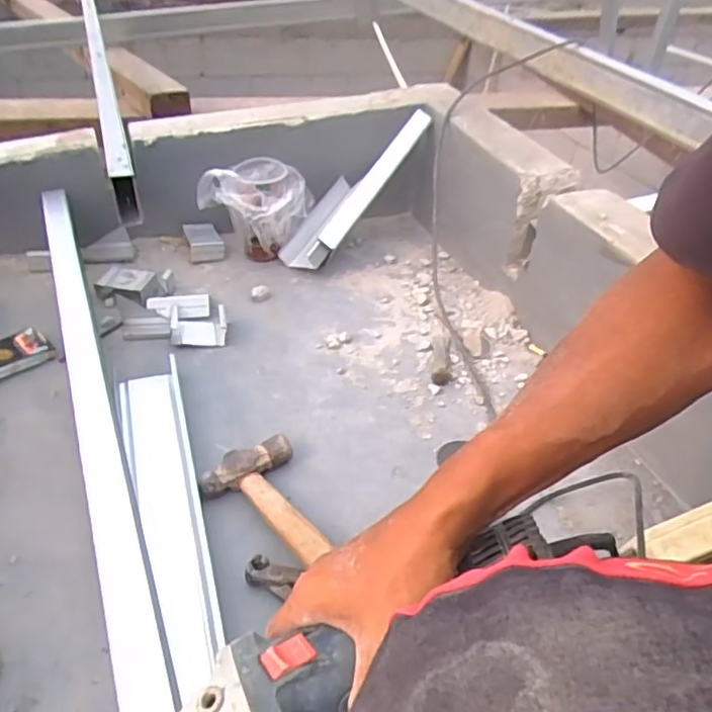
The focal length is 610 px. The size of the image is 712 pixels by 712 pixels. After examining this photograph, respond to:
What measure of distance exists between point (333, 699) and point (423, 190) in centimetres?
101.2

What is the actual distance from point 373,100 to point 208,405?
2.260ft

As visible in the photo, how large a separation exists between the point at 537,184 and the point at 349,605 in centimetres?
72.6

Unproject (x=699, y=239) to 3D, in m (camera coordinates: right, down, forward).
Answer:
(0.172, -0.058, 0.307)

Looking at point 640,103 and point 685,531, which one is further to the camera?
point 640,103

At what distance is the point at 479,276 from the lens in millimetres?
1047

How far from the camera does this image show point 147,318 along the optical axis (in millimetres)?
892

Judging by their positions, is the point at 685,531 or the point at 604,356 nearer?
the point at 604,356

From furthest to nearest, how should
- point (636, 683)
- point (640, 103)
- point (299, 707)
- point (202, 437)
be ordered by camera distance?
1. point (640, 103)
2. point (202, 437)
3. point (299, 707)
4. point (636, 683)

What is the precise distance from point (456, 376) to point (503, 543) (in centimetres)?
47.4

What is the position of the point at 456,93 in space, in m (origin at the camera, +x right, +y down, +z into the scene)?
(0.190, -0.496, 1.157)

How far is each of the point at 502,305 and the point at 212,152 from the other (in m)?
0.551

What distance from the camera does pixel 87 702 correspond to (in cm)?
50.3

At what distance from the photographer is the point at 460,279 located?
105.7cm

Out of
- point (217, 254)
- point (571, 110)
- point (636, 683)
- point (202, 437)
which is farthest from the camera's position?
point (571, 110)

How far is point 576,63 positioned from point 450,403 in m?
0.887

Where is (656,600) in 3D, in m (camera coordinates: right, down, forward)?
(0.083, 0.067, 0.169)

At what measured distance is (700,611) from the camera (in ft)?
0.560

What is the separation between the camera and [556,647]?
0.490 feet

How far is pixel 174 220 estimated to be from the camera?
1.074m

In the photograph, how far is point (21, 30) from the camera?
205.0cm

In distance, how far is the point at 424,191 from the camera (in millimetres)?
1206

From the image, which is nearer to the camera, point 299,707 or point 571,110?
point 299,707
